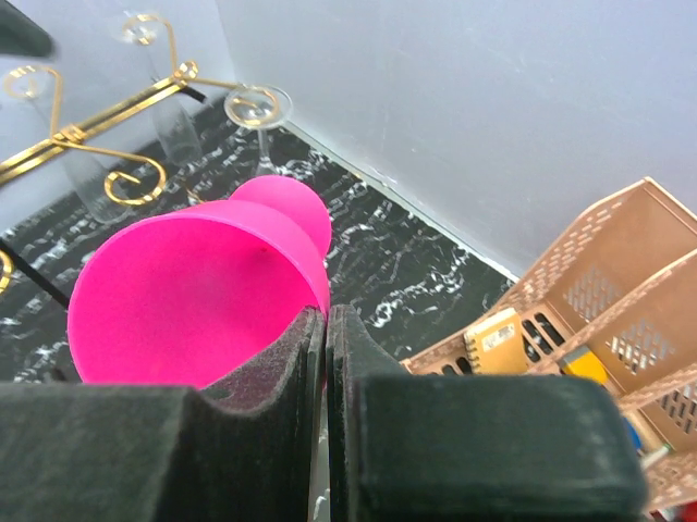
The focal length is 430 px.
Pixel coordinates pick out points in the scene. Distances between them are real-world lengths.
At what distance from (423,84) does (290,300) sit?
1.611 feet

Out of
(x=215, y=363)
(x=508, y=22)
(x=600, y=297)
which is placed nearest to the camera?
(x=215, y=363)

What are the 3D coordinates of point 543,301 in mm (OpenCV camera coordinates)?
(286, 54, 627)

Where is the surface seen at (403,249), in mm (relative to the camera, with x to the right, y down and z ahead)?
(87, -25, 693)

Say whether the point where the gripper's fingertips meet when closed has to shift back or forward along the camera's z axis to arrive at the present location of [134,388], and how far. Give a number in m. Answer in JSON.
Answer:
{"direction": "back", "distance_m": 0.116}

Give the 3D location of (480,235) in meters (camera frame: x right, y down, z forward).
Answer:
(0.212, -0.048, 0.691)

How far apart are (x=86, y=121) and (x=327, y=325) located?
437mm

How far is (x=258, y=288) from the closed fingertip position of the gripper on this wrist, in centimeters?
6.3

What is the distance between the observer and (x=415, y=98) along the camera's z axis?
615 mm

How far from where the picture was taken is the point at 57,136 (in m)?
0.42

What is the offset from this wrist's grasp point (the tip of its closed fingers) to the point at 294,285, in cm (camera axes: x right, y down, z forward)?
(-1.7, -0.7, 5.0)

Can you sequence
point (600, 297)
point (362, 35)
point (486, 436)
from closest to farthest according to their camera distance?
1. point (486, 436)
2. point (600, 297)
3. point (362, 35)

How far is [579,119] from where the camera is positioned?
473 mm

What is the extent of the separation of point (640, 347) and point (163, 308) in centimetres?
54.3

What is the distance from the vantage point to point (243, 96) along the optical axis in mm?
457

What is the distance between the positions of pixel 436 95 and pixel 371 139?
0.17 meters

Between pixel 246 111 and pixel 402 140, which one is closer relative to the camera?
pixel 246 111

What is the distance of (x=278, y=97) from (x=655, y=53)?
366 millimetres

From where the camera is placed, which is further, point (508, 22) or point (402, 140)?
point (402, 140)

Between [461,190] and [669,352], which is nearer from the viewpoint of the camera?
[669,352]

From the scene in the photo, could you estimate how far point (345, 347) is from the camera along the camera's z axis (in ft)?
0.32

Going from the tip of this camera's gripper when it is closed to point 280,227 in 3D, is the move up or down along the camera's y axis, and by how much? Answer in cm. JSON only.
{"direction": "up", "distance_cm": 2.9}

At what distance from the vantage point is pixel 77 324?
0.441ft

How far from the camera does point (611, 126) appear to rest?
0.46m

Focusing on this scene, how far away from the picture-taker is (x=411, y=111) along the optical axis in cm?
63.4

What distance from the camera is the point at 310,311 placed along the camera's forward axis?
0.13 m

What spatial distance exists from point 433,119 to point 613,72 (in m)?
0.24
